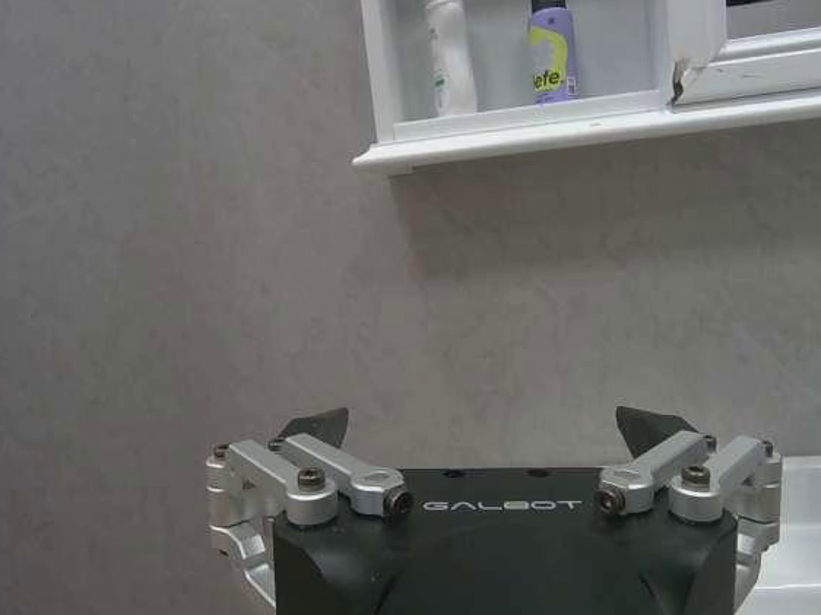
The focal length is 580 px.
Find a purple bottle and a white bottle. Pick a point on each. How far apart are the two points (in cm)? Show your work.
Purple bottle: at (551, 41), depth ≈ 55.1 cm
White bottle: at (446, 43), depth ≈ 56.3 cm
Gap in the image plane ≈ 10.1 cm
Depth gap = 56.3 − 55.1 = 1.2 cm
Total distance = √(gap in the image plane² + depth gap²) = √(10.1² + 1.2²) = 10.2 cm
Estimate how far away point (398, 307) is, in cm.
68.7
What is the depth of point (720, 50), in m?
0.49
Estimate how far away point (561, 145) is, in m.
0.52
